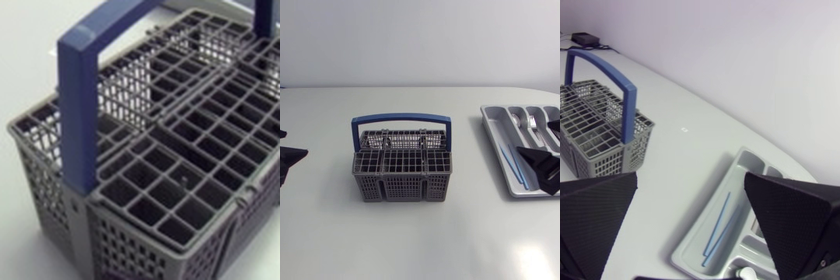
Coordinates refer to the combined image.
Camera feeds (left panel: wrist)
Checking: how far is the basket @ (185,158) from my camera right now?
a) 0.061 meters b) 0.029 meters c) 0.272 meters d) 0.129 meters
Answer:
c) 0.272 meters
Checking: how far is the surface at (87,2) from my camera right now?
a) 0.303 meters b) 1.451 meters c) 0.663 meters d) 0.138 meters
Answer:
c) 0.663 meters
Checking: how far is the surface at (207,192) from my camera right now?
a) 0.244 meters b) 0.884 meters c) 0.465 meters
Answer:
a) 0.244 meters
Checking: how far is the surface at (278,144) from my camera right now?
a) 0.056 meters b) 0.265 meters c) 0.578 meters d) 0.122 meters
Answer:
b) 0.265 meters
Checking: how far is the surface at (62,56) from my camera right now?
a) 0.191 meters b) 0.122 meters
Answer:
a) 0.191 meters
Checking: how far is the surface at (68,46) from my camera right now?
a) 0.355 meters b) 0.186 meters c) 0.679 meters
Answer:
b) 0.186 meters
